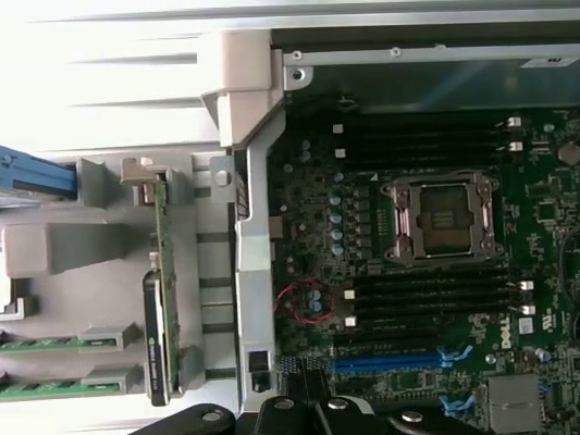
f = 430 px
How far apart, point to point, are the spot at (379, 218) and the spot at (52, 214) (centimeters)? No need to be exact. 28 centimeters or so.
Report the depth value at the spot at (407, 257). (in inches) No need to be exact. Close to 14 inches.
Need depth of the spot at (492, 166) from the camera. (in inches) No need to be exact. Approximately 15 inches.
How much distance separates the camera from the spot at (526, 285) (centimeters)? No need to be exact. Looks like 35 centimeters.
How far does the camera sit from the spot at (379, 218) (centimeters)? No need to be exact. Roughly 36 centimeters.
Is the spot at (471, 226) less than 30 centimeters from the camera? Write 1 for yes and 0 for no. 0
